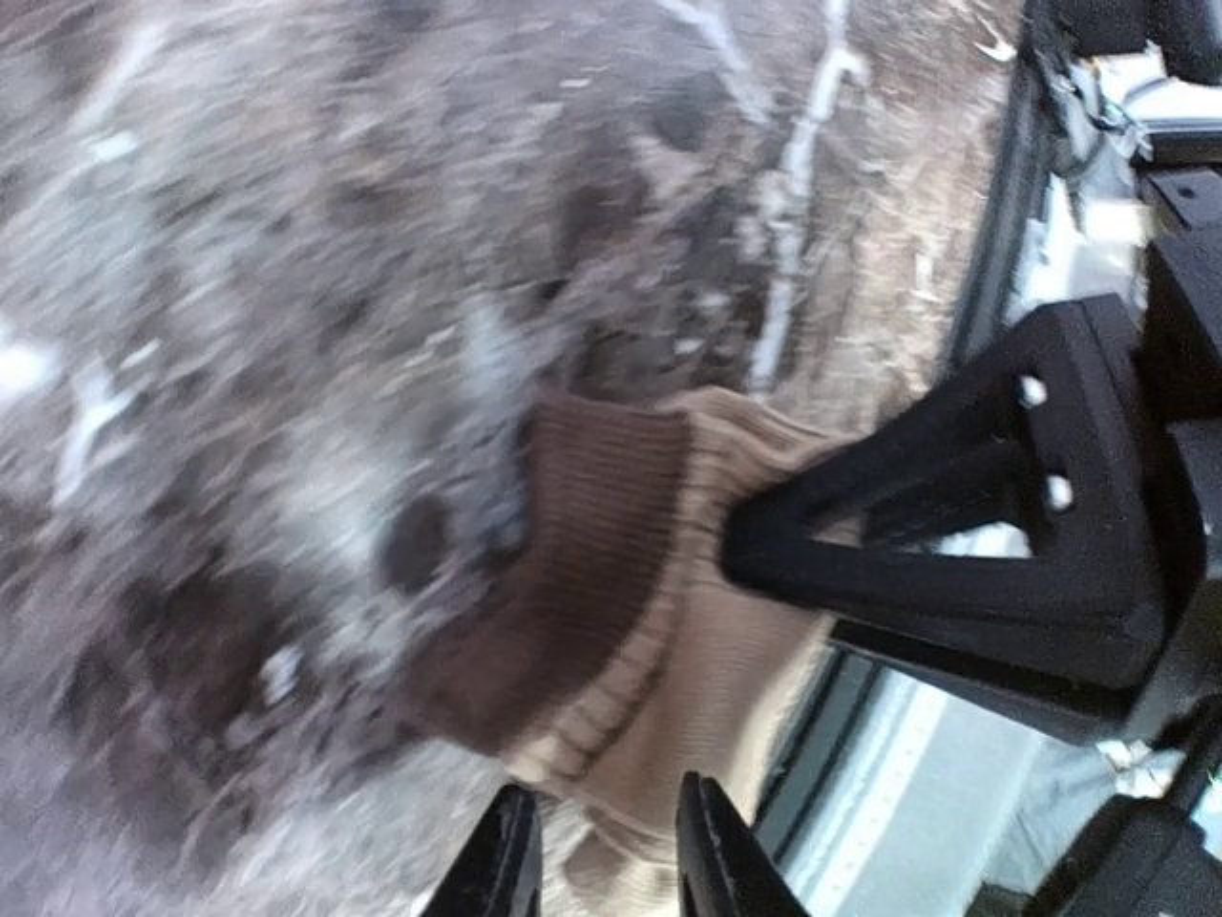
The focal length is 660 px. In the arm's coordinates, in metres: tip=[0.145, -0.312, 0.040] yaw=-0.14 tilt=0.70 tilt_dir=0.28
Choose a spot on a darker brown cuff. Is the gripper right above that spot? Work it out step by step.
Darker brown cuff: at (621, 612)
Spot straight below the gripper: (539, 748)
Error right in the image: about 0.017 m
Error up in the image: about 0.023 m
Image right, in the arm's axes = (cos(yaw), sin(yaw)) = (cos(-0.14), sin(-0.14)) = (0.990, -0.140)
Image up, in the arm's axes = (-sin(yaw), cos(yaw)) = (0.140, 0.990)
Move = error right * image right + error up * image up = 0.017 * (0.990, -0.140) + 0.023 * (0.140, 0.990) = (0.020, 0.020) m
Target = tip + move = (0.145, -0.312) + (0.020, 0.020) = (0.165, -0.292) m
Distance to move = sqrt(0.020^2 + 0.020^2) = 0.028 m
Lined up (within 0.02 m)? 0.028 >= 0.02, so no
